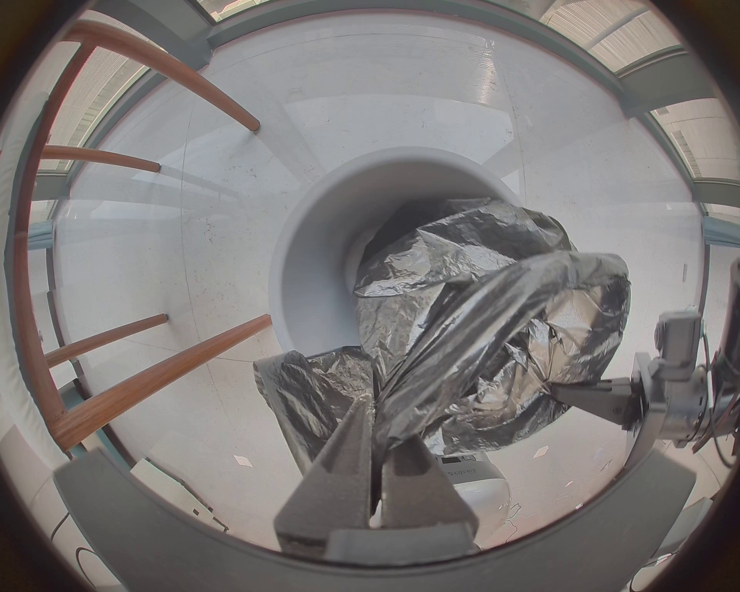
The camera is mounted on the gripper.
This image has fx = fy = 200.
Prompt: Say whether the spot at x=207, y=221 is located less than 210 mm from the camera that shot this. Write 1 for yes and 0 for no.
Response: 0

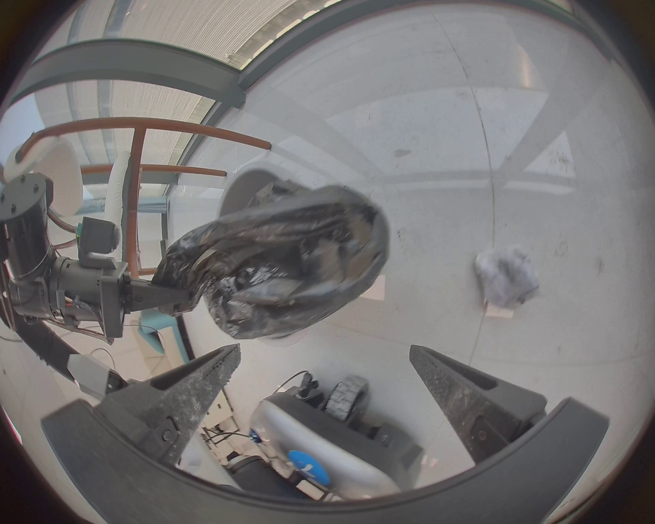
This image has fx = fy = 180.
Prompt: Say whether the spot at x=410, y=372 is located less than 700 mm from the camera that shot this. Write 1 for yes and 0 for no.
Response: 1

